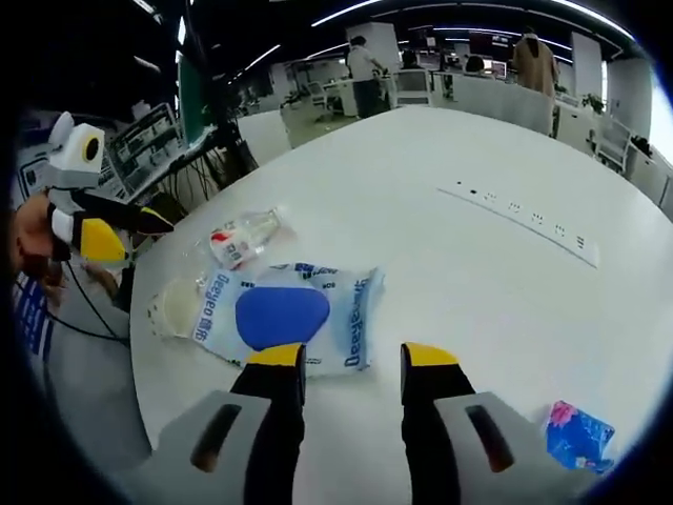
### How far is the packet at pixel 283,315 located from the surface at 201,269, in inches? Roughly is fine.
Around 8 inches

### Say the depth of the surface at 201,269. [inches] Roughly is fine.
Around 12 inches

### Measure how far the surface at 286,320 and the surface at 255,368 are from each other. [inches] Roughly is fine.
Around 5 inches

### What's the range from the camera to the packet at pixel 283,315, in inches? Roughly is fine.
Around 8 inches

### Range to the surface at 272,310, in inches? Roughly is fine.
Around 8 inches

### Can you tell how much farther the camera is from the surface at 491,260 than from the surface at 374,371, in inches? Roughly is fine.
Around 2 inches

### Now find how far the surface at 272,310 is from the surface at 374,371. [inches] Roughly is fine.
Around 5 inches

